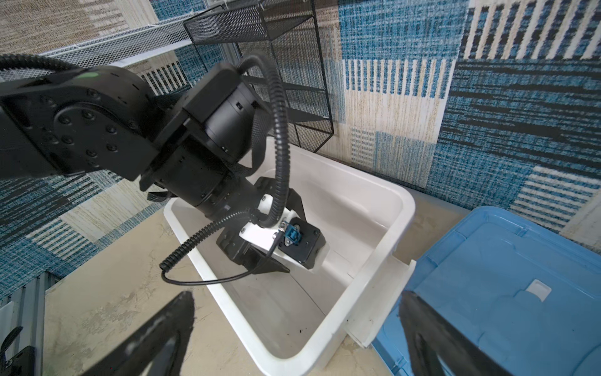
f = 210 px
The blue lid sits 0.40 m from the gripper's fingertips.
